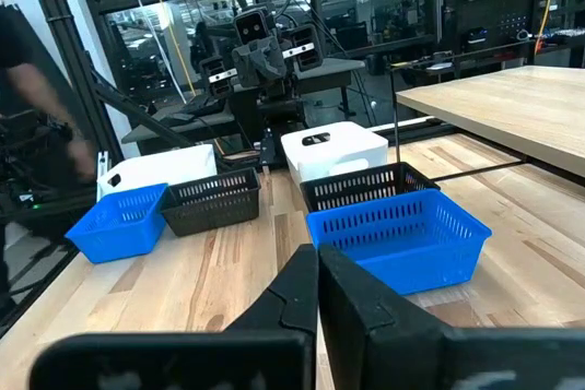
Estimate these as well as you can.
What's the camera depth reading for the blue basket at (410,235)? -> 42.1cm
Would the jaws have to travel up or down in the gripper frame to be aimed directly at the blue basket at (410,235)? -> down
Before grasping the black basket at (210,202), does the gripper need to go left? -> yes
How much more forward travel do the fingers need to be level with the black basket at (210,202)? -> 39.4cm
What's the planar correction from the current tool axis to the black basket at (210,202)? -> left 12.0cm and down 13.6cm
